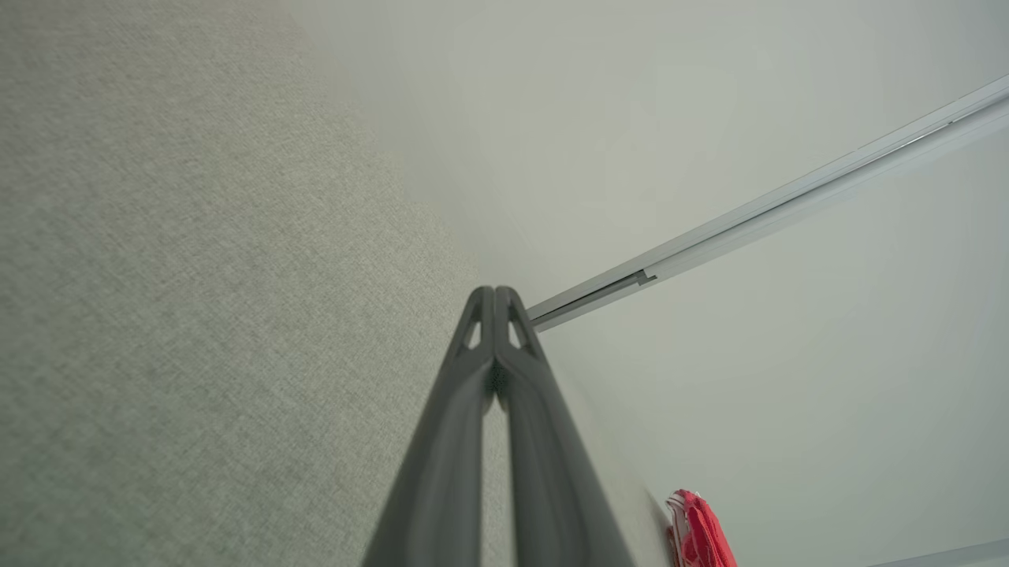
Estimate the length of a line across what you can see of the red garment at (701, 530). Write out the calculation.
Physical span ≈ 5.2 cm
Edge pixels: (684, 538), (719, 523)
Apparent span = √((719 − 684)² + (538 − 523)²) = 38 px
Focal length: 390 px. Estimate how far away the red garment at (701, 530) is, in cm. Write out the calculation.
Depth = focal length × physical span ÷ apparent span = 390 × 5.2 ÷ 38 = 53.4 cm
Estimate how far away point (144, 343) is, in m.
0.138
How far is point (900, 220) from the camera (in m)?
0.615
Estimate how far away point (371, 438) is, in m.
0.197
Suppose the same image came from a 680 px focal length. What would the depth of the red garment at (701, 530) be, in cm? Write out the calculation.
Depth = focal length × physical span ÷ apparent span = 680 × 5.2 ÷ 38 = 93.1 cm
